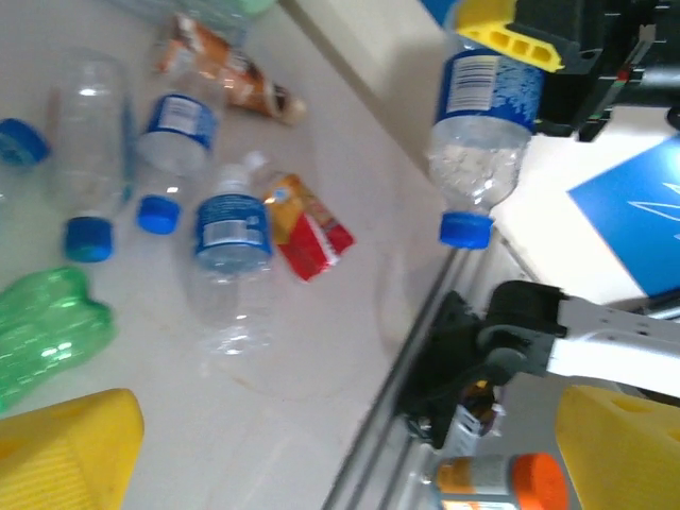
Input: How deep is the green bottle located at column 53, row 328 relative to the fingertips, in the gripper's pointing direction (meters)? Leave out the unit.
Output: 0.119
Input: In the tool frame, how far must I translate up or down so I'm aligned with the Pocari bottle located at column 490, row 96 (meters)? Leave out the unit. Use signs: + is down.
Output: -0.051
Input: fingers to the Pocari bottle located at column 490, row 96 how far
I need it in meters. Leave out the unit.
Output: 0.199
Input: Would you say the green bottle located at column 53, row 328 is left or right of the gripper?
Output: left
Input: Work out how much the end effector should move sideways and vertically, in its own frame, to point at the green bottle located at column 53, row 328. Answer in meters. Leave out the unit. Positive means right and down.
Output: [-0.162, 0.065]
